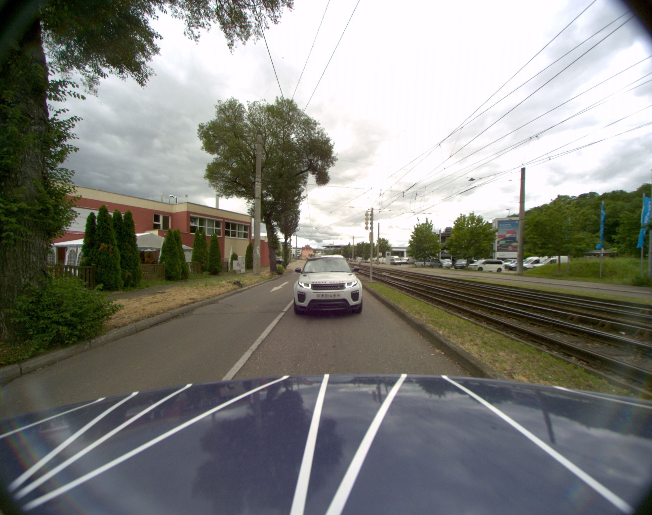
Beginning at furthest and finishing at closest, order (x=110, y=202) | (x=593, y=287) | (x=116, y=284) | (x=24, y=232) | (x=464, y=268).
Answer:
(x=464, y=268), (x=110, y=202), (x=593, y=287), (x=116, y=284), (x=24, y=232)

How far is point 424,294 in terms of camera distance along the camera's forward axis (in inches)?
424

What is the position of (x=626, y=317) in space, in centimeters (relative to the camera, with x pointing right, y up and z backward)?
(869, -166, -665)

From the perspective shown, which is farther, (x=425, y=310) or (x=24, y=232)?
(x=425, y=310)

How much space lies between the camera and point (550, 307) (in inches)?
329

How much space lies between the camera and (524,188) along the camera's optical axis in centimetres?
2372

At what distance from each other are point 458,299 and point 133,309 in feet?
37.8

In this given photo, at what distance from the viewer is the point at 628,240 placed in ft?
98.9

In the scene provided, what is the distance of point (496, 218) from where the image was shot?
174 feet

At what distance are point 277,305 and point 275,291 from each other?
4072 millimetres

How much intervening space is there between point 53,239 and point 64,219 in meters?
0.40

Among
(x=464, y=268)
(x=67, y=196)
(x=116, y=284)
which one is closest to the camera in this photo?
(x=67, y=196)

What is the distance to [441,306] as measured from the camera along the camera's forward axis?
8.11 metres

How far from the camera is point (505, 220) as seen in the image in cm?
5179

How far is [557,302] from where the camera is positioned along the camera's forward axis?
9387 mm

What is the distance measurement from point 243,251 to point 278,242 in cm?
1087

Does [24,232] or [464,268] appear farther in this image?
[464,268]

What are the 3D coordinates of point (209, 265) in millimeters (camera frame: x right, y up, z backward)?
(-8825, -419, -17092)

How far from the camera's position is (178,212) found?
77.8 feet

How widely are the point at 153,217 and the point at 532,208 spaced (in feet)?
127

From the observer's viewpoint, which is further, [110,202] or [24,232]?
[110,202]

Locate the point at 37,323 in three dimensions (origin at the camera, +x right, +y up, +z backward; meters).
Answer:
(-4.69, -1.03, -3.70)

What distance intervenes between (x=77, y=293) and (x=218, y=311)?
385 cm
